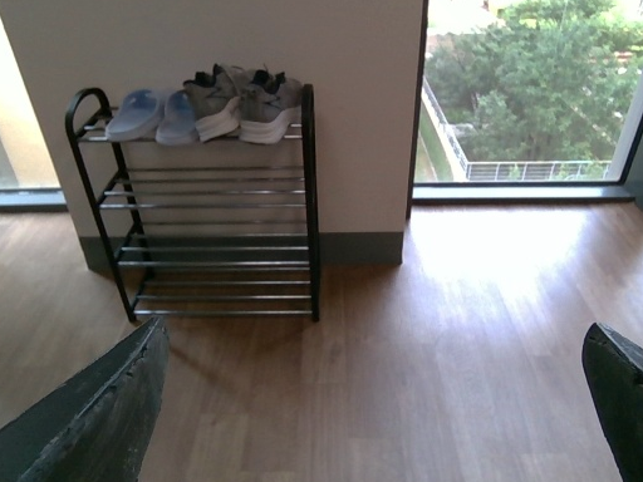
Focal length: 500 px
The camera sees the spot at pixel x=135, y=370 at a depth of 8.6 cm.
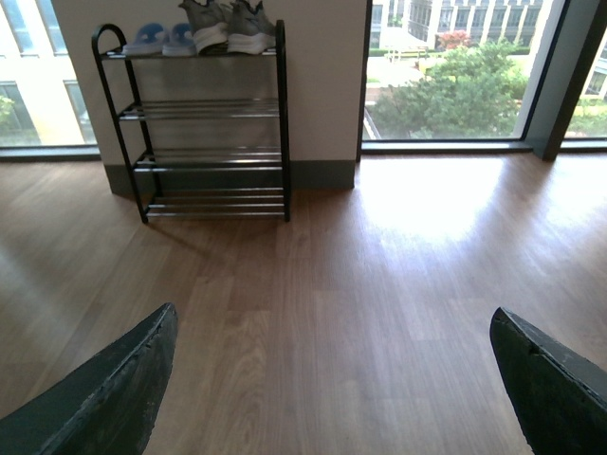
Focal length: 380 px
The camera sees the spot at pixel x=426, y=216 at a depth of 121.9 cm.
